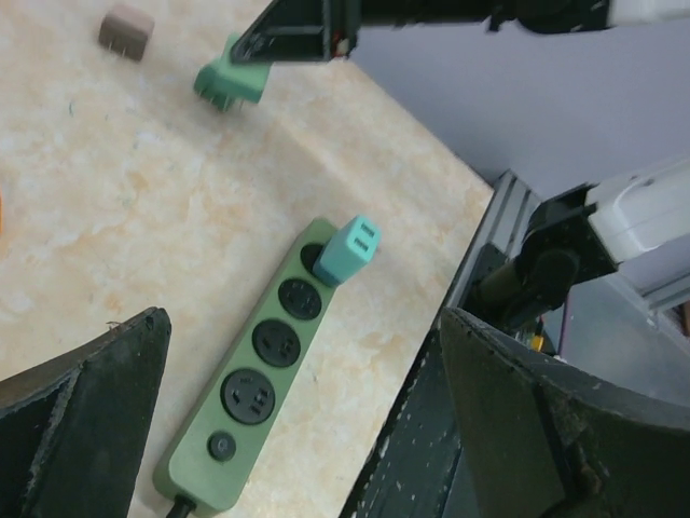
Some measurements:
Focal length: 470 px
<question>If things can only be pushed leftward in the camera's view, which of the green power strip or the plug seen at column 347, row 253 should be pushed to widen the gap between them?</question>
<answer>The green power strip.</answer>
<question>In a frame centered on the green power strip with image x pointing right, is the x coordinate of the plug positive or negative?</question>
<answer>Positive.</answer>
